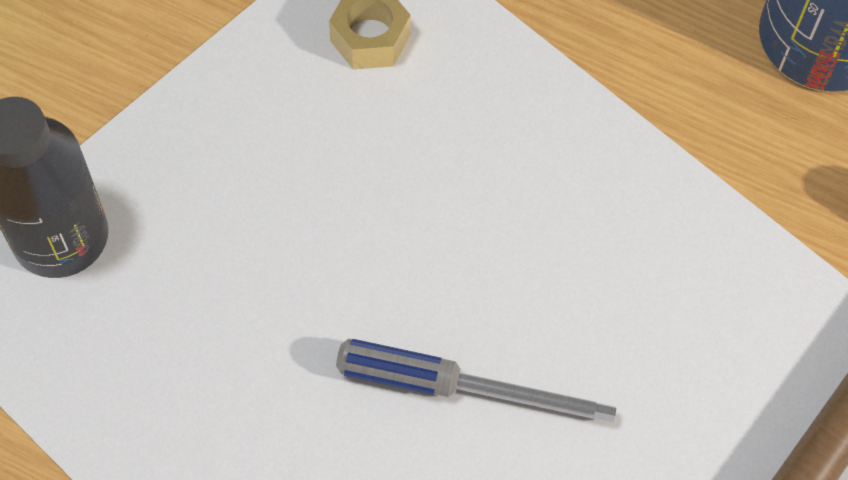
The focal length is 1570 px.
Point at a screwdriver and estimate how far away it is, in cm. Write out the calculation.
Pixel: (449, 378)
Opposite edges: (338, 355), (614, 414)
Apparent span = √((614 - 338)² + (414 - 355)²) = 282 px
Physical span ≈ 13.7 cm
Depth = focal length · physical span / apparent span = 1570 · 13.7 / 282 = 76.3 cm
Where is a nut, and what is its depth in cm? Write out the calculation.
Pixel: (370, 47)
Opposite edges: (330, 35), (409, 35)
Apparent span = 409 - 330 = 79 px
Physical span ≈ 4.3 cm
Depth = focal length · physical span / apparent span = 1570 · 4.3 / 79 = 85.5 cm
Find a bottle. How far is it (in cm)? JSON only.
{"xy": [47, 194], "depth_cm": 72.9}
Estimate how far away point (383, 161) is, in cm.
83.2
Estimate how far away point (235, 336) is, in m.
0.79
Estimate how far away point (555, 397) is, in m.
0.76
